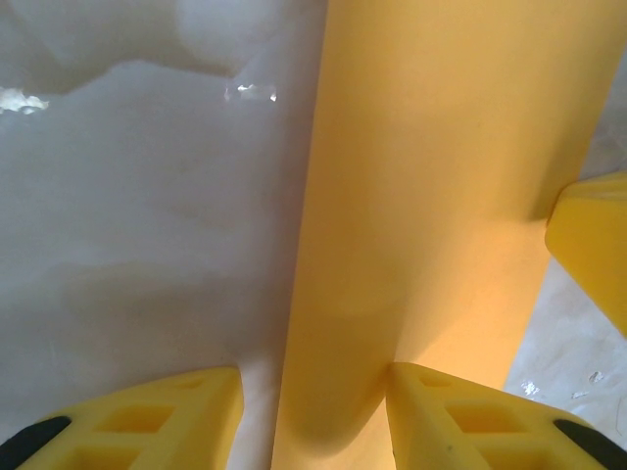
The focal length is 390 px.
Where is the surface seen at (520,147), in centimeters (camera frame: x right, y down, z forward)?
(5.3, -2.3, 9.6)

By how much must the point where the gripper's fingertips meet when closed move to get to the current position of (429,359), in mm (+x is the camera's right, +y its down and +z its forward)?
(34, 1, 17)

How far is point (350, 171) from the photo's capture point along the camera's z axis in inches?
3.08

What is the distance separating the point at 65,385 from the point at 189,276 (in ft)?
0.11

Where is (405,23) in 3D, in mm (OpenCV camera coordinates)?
(18, -40, 71)

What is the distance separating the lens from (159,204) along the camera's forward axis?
0.07 m

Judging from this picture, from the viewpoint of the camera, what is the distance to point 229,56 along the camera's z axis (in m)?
0.07

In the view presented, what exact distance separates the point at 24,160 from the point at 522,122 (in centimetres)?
10.4

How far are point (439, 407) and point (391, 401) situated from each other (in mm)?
22

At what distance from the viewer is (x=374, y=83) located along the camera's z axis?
2.88 inches

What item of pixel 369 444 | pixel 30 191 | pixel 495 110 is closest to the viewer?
pixel 30 191

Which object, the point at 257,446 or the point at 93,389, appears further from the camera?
the point at 257,446

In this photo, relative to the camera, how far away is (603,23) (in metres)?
0.09

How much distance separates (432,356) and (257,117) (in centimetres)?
8.3

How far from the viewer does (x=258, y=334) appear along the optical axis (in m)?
0.09

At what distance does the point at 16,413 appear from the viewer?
2.99 inches

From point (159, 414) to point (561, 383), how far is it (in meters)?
0.16

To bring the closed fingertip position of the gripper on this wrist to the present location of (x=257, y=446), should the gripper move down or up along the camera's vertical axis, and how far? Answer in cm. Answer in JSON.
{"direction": "down", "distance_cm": 2.2}

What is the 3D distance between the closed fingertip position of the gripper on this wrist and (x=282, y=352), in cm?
0.9

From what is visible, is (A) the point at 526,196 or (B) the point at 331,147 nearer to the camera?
(B) the point at 331,147

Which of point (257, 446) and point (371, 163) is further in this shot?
point (257, 446)

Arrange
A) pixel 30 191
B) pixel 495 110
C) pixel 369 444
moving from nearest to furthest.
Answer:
pixel 30 191
pixel 495 110
pixel 369 444

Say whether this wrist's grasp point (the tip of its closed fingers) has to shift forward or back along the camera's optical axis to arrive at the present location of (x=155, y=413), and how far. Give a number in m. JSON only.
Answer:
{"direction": "back", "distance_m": 0.024}

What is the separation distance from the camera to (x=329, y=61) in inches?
2.80

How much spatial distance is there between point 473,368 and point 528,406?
60 millimetres

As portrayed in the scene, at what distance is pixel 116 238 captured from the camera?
2.77 inches

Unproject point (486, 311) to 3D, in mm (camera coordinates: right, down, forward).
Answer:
(54, 22, 115)
